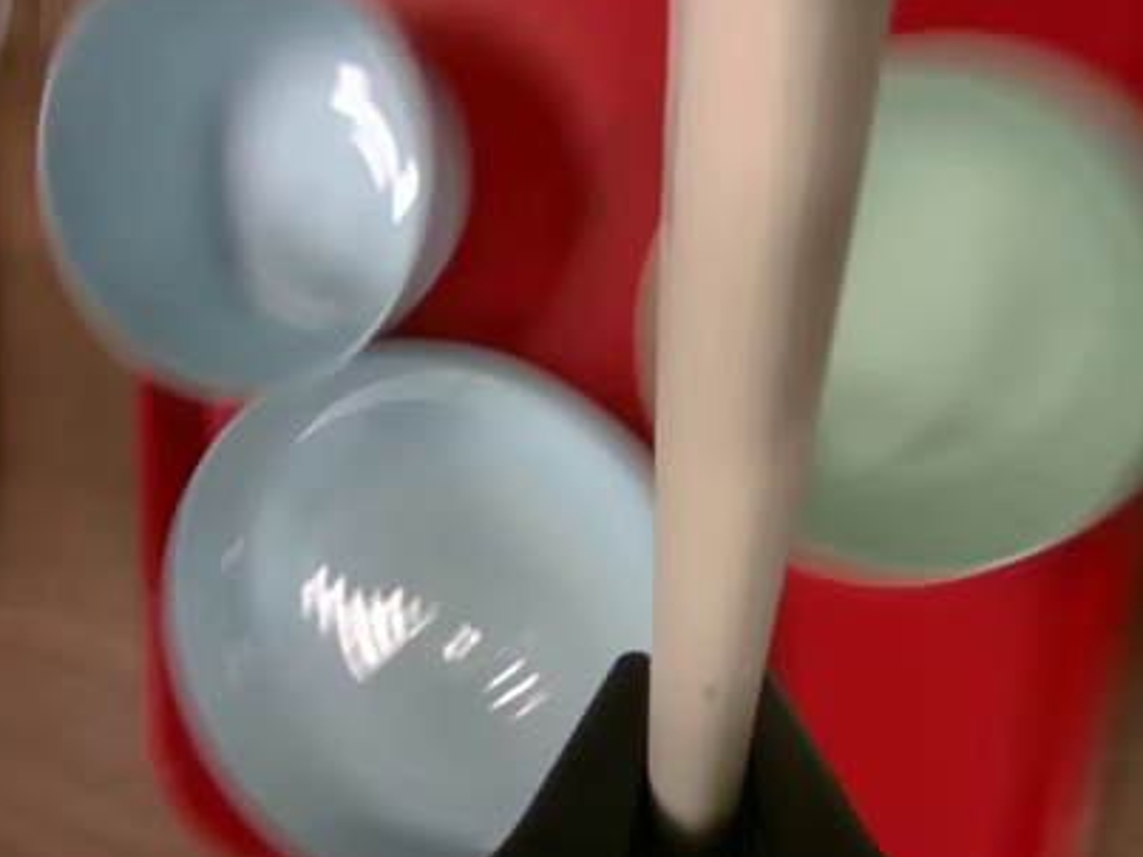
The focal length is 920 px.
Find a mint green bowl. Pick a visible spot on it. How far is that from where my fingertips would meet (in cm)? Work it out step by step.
Where the fingertips would meet: at (686, 699), depth ≈ 9.5 cm
Mint green bowl: at (1028, 319), depth ≈ 24.0 cm
Forward = object depth − fingertip depth = 24.0 − 9.5 = 14.5 cm
Right of the fingertips ≈ 8.9 cm
Down from the fingertips ≈ -4.6 cm
Total distance = √(forward² + right² + down²) = √(14.5² + 8.9² + (-4.6)²) = 17.6 cm
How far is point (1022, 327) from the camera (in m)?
0.24
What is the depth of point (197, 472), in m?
0.29
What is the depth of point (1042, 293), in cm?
23.8
